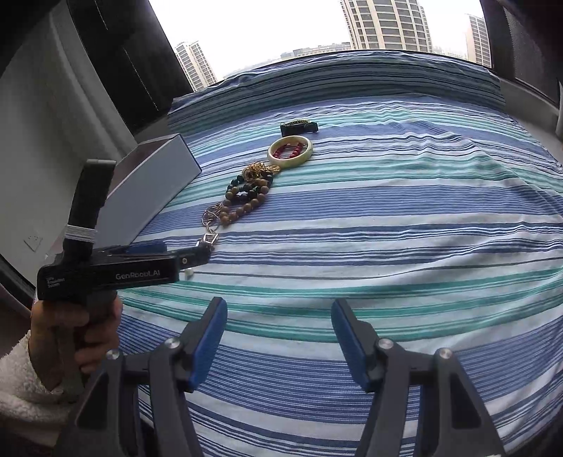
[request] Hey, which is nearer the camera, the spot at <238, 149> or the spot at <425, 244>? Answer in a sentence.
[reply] Comparing how far the spot at <238, 149> and the spot at <425, 244> are from the camera, the nearer is the spot at <425, 244>.
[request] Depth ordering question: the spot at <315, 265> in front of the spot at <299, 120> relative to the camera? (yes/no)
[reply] yes
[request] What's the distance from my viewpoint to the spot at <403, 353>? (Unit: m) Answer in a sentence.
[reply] Seen from the camera, the spot at <403, 353> lies at a depth of 0.066 m.
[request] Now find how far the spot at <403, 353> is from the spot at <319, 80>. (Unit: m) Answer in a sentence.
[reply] A string stretched from the spot at <319, 80> to the spot at <403, 353> would measure 0.657 m.
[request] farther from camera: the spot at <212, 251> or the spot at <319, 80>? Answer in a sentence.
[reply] Between the spot at <212, 251> and the spot at <319, 80>, the more distant from the lens is the spot at <319, 80>.
